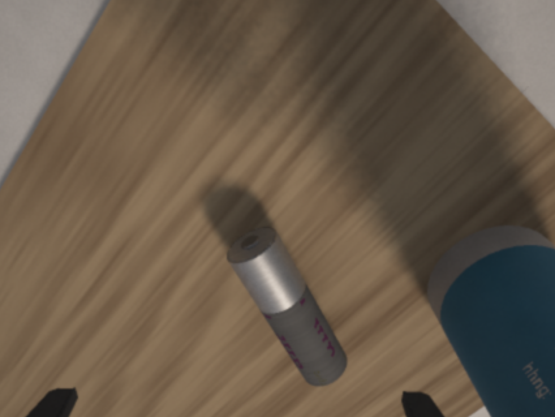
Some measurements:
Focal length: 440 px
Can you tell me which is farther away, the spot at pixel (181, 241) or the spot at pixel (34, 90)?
Between the spot at pixel (34, 90) and the spot at pixel (181, 241), the one that lies farther from the camera is the spot at pixel (181, 241).
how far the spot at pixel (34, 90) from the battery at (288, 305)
The spot at pixel (34, 90) and the battery at (288, 305) sit about 11.4 centimeters from each other.
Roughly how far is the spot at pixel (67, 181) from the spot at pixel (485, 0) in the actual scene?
Going straight from the spot at pixel (67, 181) to the spot at pixel (485, 0) covers 15.2 centimeters.
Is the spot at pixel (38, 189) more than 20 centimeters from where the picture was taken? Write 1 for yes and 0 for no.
0
